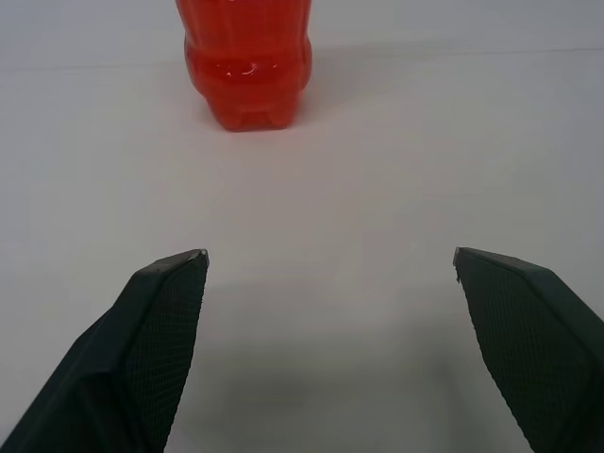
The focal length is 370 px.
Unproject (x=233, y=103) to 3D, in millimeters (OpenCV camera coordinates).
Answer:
(-32, -59, 175)

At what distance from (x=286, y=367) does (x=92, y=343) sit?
0.188 feet

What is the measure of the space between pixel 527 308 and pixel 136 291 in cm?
7.5

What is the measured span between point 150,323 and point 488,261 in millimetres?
74

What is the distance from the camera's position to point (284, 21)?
6.05 inches

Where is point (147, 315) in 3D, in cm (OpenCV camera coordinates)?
(-2.7, 1.6, 6.5)

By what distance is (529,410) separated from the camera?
2.73 inches

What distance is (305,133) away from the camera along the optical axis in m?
0.196

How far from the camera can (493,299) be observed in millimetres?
83

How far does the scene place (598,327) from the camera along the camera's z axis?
62 mm

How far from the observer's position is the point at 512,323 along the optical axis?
0.075 m

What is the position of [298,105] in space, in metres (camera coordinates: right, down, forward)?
(-0.002, -0.069, 0.210)

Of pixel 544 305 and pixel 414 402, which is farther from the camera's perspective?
pixel 414 402

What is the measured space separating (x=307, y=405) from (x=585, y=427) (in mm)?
61

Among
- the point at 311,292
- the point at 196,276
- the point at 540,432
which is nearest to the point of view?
the point at 540,432

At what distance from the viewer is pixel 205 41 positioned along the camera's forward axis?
15.6cm

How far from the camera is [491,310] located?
0.276 feet

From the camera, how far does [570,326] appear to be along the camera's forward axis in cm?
6.3

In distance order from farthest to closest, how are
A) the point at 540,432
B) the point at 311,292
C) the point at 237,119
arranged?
the point at 237,119 → the point at 311,292 → the point at 540,432

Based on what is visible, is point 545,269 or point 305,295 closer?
point 545,269

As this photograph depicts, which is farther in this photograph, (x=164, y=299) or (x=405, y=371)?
(x=405, y=371)
